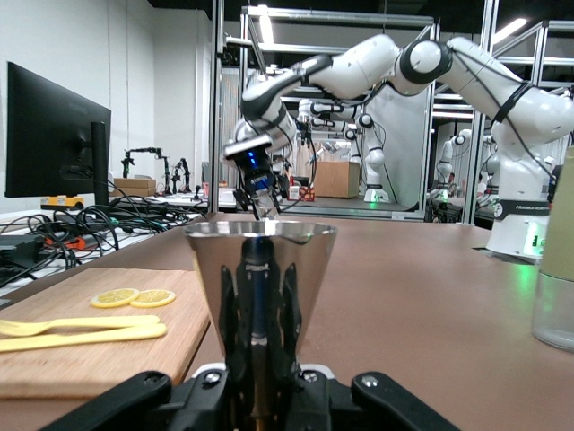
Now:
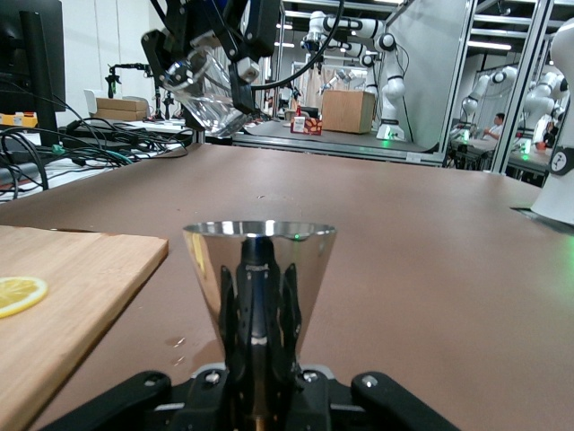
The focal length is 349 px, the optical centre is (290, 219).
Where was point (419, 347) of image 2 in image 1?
[397, 319]
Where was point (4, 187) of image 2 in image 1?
[90, 247]
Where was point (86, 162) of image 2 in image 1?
[133, 230]
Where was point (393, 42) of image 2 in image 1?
[370, 121]
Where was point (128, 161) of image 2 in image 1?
[164, 228]
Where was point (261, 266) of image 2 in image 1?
moved
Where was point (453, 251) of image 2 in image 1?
[423, 275]
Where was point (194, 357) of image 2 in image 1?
hidden
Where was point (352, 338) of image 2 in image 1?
[357, 315]
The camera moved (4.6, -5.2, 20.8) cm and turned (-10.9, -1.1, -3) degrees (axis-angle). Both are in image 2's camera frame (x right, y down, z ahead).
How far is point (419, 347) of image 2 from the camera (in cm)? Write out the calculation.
In image 1: (397, 319)
Lens distortion: small
With the camera's turn undone = (397, 319) rotated by (10.9, 1.1, 3) degrees = (397, 256)
Parallax in y = 256 - 347 = -91 px
Pixels from centre = 256 - 219 = 37 px
Depth = (focal length · move down - pixels from centre · move ahead) / parallax = (349 · (-5.2) - 37 · 20.8) / (-91) = (-1814.8 - 769.6) / (-91) = -2584.4 / (-91) = 28.4 cm
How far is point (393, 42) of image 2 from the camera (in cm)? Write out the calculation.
In image 1: (370, 121)
Lens distortion: small
With the camera's turn undone = (370, 121) rotated by (10.9, 1.1, 3) degrees = (391, 49)
Parallax in y = 49 - 42 = 7 px, too small to triangulate
Depth by eye ≈ 229.5 cm
